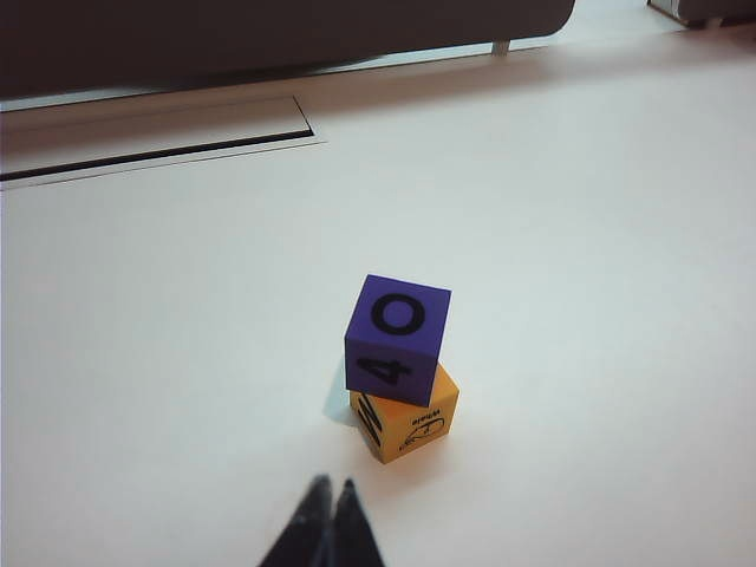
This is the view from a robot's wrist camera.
Question: What's the left-right separation from the fingertips to the orange block at (409, 422)? Roughly is fine. Reply in plain English.
Answer: With respect to the gripper tips, the lateral displacement of the orange block at (409, 422) is 20 mm to the right.

Question: Please find the distance between the purple block at (398, 337) and the gripper's fingertips. Roughly is fine. Reply in plain English.
Answer: The separation between the fingertips and the purple block at (398, 337) measures 193 mm.

Question: Tell me the along-axis distance from the gripper's tips to the orange block at (409, 422). Roughly is fine. Reply in plain English.
Answer: The gripper's remaining advance to be level with the orange block at (409, 422) is 176 mm.

